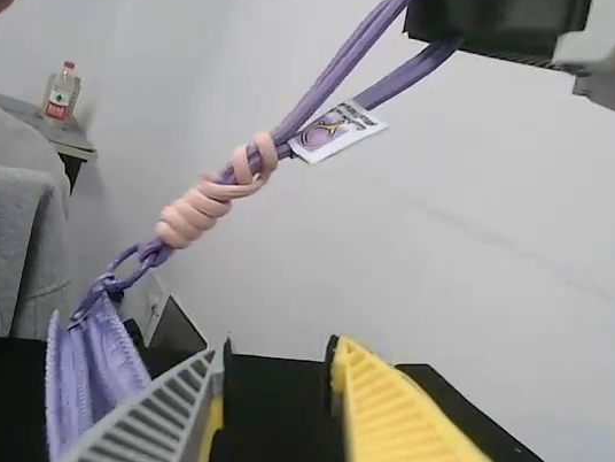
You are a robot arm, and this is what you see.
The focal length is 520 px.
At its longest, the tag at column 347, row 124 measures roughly 1.3 inches.
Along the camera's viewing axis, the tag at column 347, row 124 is 7.9 inches out.
